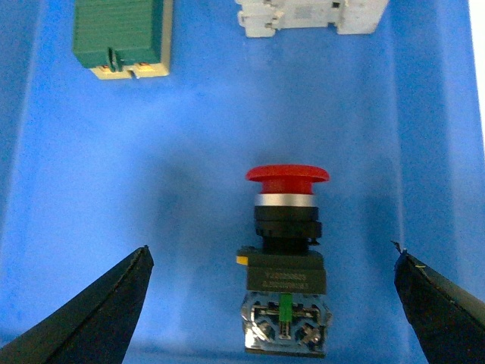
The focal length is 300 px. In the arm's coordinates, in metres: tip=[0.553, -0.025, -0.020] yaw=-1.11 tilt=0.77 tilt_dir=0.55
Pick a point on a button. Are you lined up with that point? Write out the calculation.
Button: at (284, 273)
Going straight down, the gripper lands at: (267, 252)
Gap right in the image ≈ 0.007 m
Gap up in the image ≈ -0.008 m
Image right, in the arm's axes = (cos(yaw), sin(yaw)) = (cos(-1.11), sin(-1.11)) = (0.445, -0.896)
Image up, in the arm's axes = (-sin(yaw), cos(yaw)) = (0.896, 0.445)
Move = gap right × image right + gap up × image up = 0.007 × (0.445, -0.896) + (-0.008) × (0.896, 0.445) = (-0.004, -0.010) m
Goal = tip + move = (0.553, -0.025) + (-0.004, -0.010) = (0.549, -0.035) m
Length of the move = √((-0.004)² + (-0.010)²) = 0.011 m
Lined up (within 0.02 m)? 0.011 < 0.02, so yes
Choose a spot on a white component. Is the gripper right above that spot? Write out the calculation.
White component: at (308, 14)
Going straight down, the gripper lands at: (267, 252)
Gap right in the image ≈ 0.024 m
Gap up in the image ≈ 0.133 m
Image right, in the arm's axes = (cos(yaw), sin(yaw)) = (cos(-1.11), sin(-1.11)) = (0.445, -0.896)
Image up, in the arm's axes = (-sin(yaw), cos(yaw)) = (0.896, 0.445)
Move = gap right × image right + gap up × image up = 0.024 × (0.445, -0.896) + 0.133 × (0.896, 0.445) = (0.130, 0.038) m
Goal = tip + move = (0.553, -0.025) + (0.130, 0.038) = (0.683, 0.013) m
Length of the move = √(0.130² + 0.038²) = 0.135 m
Lined up (within 0.02 m)? 0.135 ≥ 0.02, so no
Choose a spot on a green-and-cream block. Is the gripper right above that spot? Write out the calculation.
Green-and-cream block: at (122, 38)
Going straight down, the gripper lands at: (267, 252)
Gap right in the image ≈ -0.077 m
Gap up in the image ≈ 0.111 m
Image right, in the arm's axes = (cos(yaw), sin(yaw)) = (cos(-1.11), sin(-1.11)) = (0.445, -0.896)
Image up, in the arm's axes = (-sin(yaw), cos(yaw)) = (0.896, 0.445)
Move = gap right × image right + gap up × image up = -0.077 × (0.445, -0.896) + 0.111 × (0.896, 0.445) = (0.065, 0.118) m
Goal = tip + move = (0.553, -0.025) + (0.065, 0.118) = (0.618, 0.093) m
Length of the move = √(0.065² + 0.118²) = 0.135 m
Lined up (within 0.02 m)? 0.135 ≥ 0.02, so no
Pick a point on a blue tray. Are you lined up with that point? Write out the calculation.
Blue tray: at (151, 189)
Going straight down, the gripper lands at: (267, 252)
Gap right in the image ≈ -0.067 m
Gap up in the image ≈ 0.036 m
Image right, in the arm's axes = (cos(yaw), sin(yaw)) = (cos(-1.11), sin(-1.11)) = (0.445, -0.896)
Image up, in the arm's axes = (-sin(yaw), cos(yaw)) = (0.896, 0.445)
Move = gap right × image right + gap up × image up = -0.067 × (0.445, -0.896) + 0.036 × (0.896, 0.445) = (0.002, 0.076) m
Goal = tip + move = (0.553, -0.025) + (0.002, 0.076) = (0.555, 0.051) m
Length of the move = √(0.002² + 0.076²) = 0.076 m
Lined up (within 0.02 m)? 0.076 ≥ 0.02, so no
